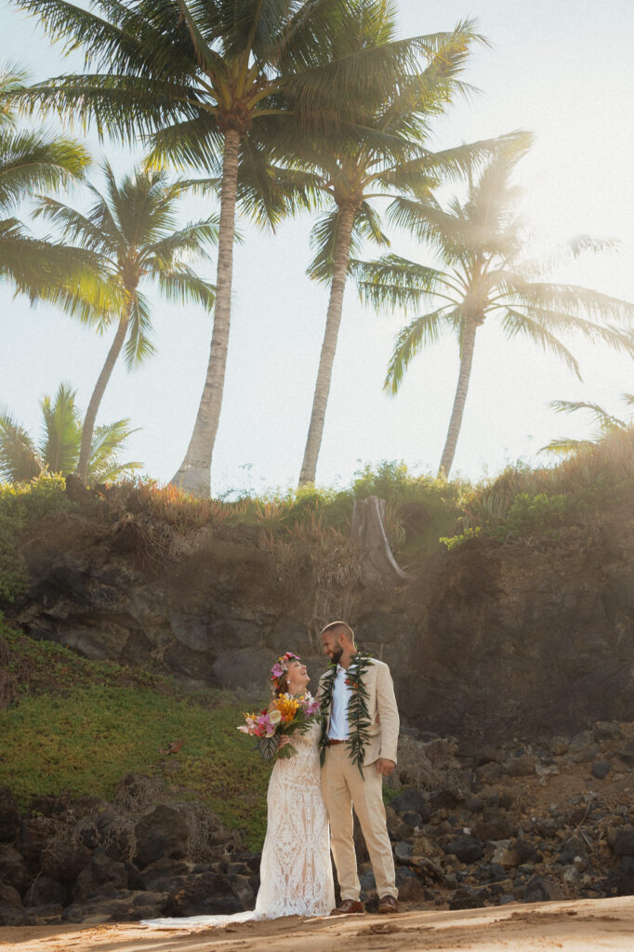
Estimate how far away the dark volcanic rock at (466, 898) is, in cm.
654.7
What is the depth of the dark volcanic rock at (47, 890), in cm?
728.9
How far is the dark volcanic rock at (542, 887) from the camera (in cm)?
637.9
